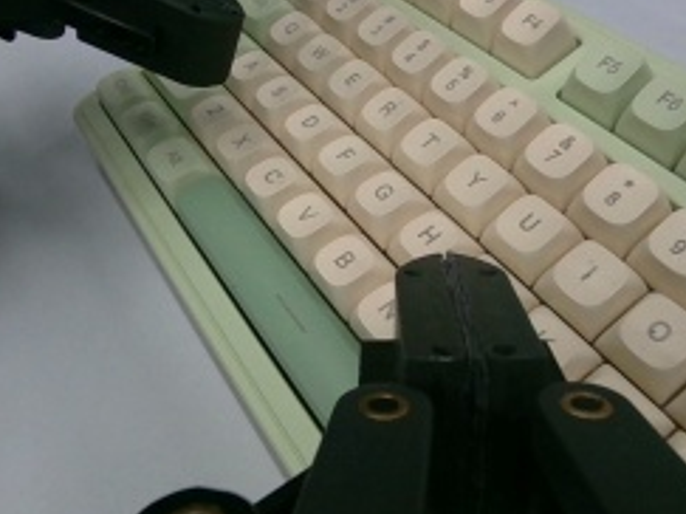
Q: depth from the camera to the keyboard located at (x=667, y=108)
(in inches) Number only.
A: 5.6
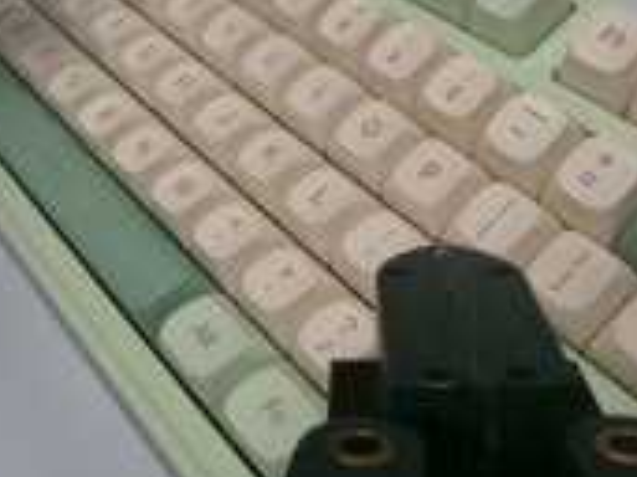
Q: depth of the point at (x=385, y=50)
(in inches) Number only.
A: 7.4
